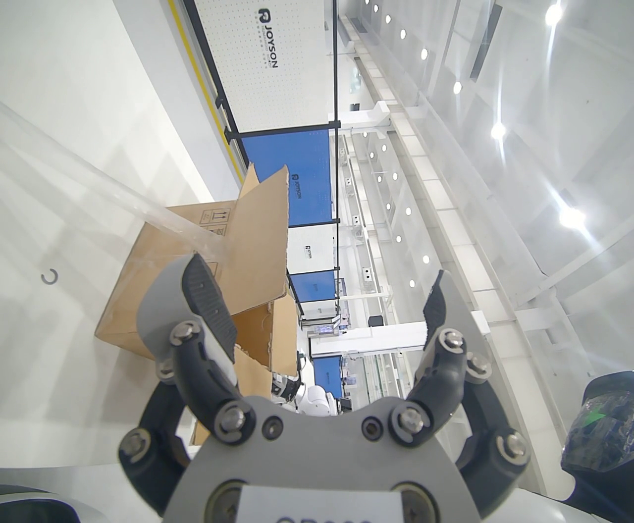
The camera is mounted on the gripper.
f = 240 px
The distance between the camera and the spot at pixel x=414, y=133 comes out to 6.0 meters.
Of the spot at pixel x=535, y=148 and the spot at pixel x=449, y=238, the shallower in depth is the spot at pixel x=535, y=148.
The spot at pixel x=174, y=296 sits 0.1 meters from the camera.
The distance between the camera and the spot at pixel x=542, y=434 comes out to 3.3 meters.
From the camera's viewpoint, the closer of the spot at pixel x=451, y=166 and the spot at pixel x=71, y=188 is the spot at pixel x=71, y=188.
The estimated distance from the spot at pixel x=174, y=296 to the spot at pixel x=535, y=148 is 4.9 meters.
